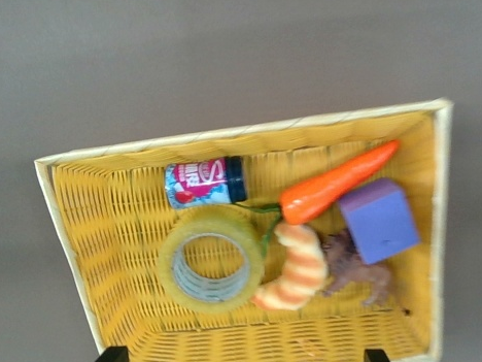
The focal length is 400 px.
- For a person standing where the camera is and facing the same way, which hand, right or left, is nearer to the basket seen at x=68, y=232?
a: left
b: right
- a
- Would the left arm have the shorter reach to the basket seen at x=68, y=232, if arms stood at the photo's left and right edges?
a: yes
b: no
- a
